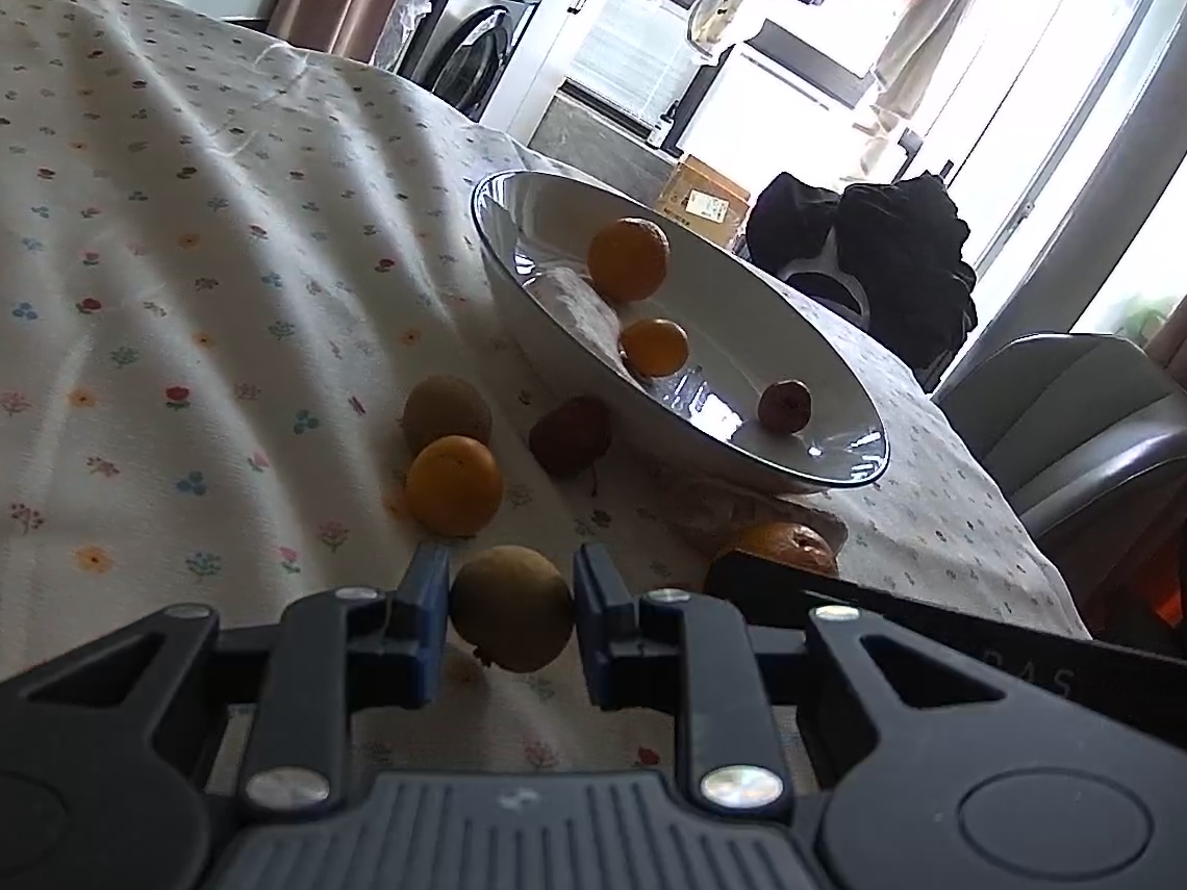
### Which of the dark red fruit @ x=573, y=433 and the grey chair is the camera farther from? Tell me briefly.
The grey chair is further.

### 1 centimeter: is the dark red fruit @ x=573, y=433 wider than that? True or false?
true

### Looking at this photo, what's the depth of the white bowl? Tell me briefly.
I'd say 38.1 centimeters.

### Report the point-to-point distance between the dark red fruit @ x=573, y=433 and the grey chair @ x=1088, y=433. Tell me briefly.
About 100.4 centimeters, straight-line.

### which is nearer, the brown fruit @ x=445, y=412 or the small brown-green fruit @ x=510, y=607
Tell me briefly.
It's the small brown-green fruit.

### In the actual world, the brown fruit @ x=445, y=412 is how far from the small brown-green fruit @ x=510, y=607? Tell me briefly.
Somewhere around 8.7 centimeters.

